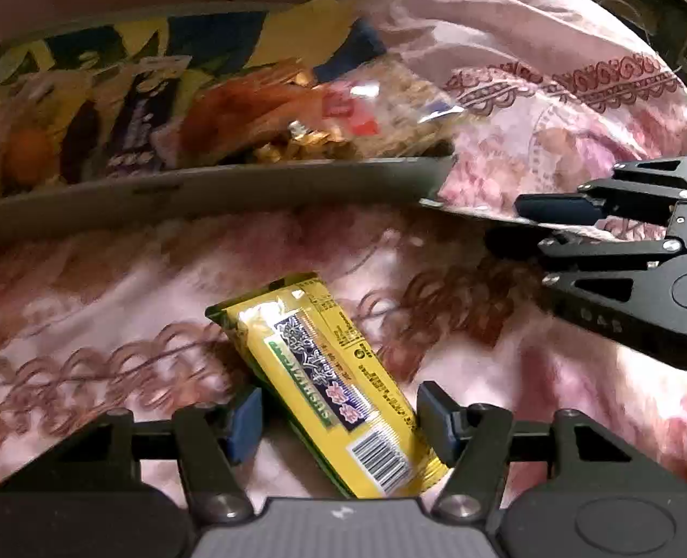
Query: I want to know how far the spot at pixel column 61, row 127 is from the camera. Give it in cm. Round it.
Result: 21 cm
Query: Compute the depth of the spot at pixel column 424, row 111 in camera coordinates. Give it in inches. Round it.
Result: 9 in
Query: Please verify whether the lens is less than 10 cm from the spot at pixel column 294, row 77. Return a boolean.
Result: false
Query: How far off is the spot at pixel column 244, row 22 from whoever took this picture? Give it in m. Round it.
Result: 0.33 m
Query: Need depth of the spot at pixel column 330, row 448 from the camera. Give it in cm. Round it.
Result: 13 cm
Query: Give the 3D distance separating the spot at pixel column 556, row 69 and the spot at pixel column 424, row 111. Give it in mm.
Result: 266 mm
